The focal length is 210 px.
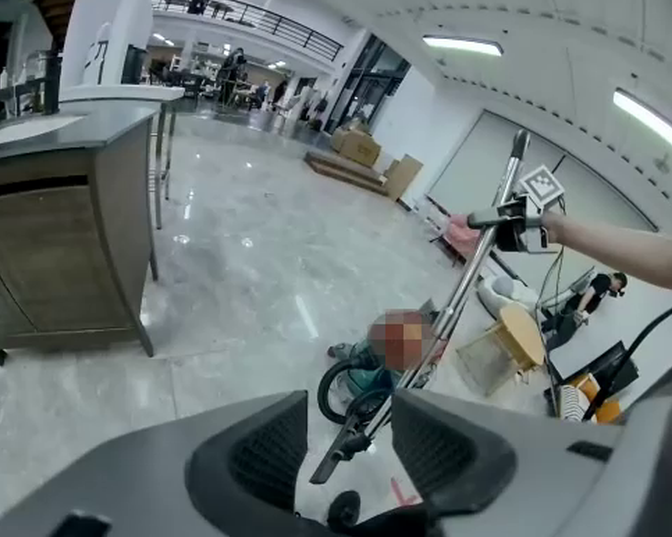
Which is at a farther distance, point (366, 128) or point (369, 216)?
point (366, 128)

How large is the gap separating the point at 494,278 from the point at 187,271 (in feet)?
11.362

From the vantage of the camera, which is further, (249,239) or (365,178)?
(365,178)

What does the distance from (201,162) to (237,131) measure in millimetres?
1400

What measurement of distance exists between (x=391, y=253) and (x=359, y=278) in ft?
2.628

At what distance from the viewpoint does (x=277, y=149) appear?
3.510 meters

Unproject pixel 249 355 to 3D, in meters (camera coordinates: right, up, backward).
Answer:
(-0.379, -0.372, -0.835)

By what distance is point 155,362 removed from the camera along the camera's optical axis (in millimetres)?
626

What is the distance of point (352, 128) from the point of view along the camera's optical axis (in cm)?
475.9

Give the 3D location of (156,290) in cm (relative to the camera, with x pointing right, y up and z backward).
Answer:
(-87.0, -8.4, -84.9)

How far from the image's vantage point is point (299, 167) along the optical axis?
330.5 cm

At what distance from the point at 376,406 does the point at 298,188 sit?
2481 millimetres

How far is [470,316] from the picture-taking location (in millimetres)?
2000

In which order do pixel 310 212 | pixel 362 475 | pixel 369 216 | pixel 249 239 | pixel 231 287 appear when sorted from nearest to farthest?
pixel 362 475 → pixel 231 287 → pixel 249 239 → pixel 310 212 → pixel 369 216

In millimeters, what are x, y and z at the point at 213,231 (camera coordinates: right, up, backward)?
(-832, 263, -1335)

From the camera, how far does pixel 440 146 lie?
3.708 m

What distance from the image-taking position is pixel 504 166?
2865 mm

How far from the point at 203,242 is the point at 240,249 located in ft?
0.767

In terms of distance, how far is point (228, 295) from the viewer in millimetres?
1021

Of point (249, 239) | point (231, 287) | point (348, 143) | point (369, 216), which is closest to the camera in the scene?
point (231, 287)

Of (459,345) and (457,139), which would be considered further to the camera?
(457,139)

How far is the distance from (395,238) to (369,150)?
303.6 cm

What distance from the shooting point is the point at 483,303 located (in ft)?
7.901
